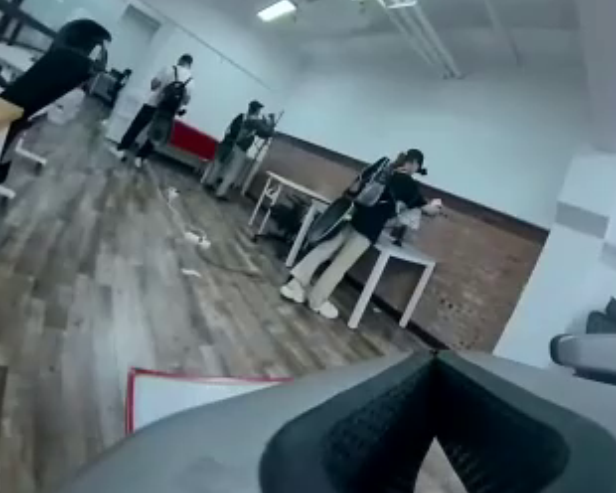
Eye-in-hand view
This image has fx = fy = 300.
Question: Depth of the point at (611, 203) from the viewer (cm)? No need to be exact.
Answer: 131 cm

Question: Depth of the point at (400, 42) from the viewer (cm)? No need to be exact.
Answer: 337 cm

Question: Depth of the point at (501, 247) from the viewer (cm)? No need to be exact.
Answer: 224 cm

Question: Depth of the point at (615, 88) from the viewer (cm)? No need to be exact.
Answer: 86 cm

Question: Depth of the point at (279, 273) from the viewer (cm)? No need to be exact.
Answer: 301 cm

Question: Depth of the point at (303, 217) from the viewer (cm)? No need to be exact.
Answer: 352 cm

